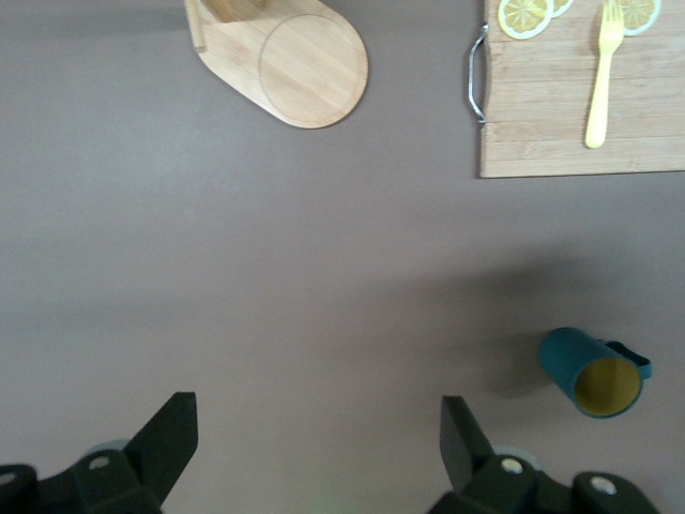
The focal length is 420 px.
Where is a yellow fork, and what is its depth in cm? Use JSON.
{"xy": [612, 16], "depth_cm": 46.4}
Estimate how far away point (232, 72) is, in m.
0.488
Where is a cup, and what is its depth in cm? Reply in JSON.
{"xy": [603, 375], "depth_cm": 53.7}
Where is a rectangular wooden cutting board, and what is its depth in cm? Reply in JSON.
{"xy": [541, 75], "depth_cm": 48.3}
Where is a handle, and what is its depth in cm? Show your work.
Location: (595, 134)
Opposite edges: (593, 148), (608, 55)
Size in the image = √((608 − 593)² + (148 − 55)²) = 94 px
True size ≈ 10.4 cm
Depth = focal length × true size / size in the image = 420 × 10.4 / 94 = 46.5 cm
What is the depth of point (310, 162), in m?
0.520
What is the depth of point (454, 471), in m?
0.131
